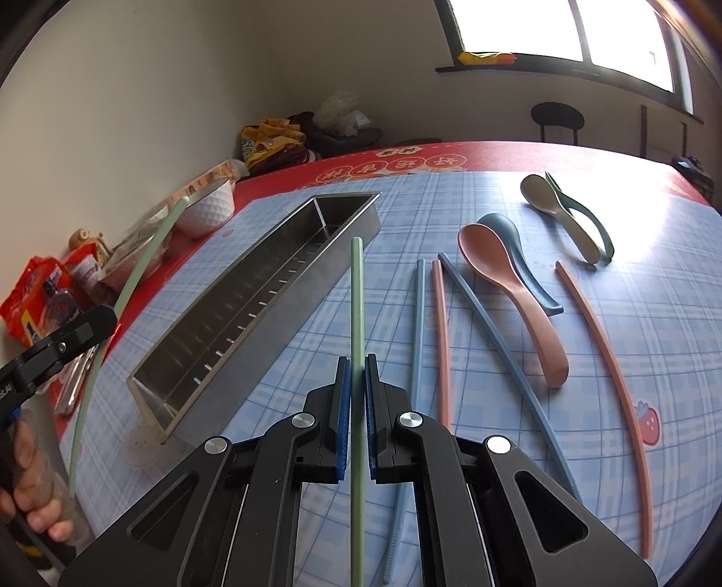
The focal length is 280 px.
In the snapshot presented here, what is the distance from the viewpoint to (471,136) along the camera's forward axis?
3.337ft

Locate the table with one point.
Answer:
(654, 316)

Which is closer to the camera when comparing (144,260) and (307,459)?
(307,459)

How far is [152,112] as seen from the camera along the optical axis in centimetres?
56.8

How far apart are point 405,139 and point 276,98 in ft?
2.227

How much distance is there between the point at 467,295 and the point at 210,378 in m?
0.177

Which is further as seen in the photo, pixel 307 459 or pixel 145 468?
pixel 145 468

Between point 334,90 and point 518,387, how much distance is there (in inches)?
55.60

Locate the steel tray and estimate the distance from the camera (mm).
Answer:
(252, 289), 267 mm

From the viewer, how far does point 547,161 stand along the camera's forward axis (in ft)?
1.124

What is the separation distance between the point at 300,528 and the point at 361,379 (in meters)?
0.091

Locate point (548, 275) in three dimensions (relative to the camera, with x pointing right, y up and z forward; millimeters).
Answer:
(152, 20, 182)

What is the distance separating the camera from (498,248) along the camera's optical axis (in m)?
0.199

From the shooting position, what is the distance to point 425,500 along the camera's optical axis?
50mm

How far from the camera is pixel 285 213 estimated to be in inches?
16.50

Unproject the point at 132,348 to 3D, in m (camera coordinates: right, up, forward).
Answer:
(-0.293, -0.063, 0.275)

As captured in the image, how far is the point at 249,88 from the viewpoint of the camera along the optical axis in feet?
3.006

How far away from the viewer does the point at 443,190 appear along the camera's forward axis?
0.333m

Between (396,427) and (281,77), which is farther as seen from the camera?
(281,77)
